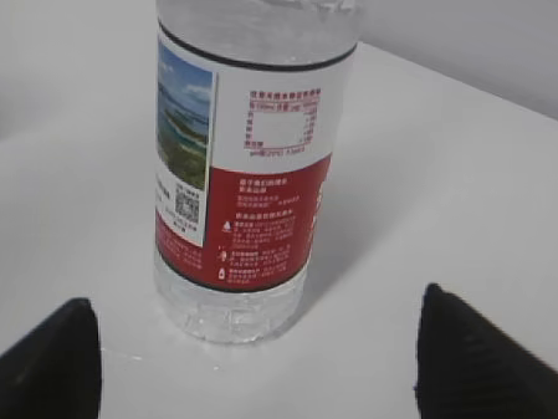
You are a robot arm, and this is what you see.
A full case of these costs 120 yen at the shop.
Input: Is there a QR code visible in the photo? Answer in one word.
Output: Yes
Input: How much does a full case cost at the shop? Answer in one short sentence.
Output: A full case costs 120 yen.
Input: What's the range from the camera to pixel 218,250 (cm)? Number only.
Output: 21.1
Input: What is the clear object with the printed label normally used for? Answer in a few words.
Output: Holding drinking water
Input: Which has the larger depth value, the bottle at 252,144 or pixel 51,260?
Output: pixel 51,260
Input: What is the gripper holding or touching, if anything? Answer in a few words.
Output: Nothing
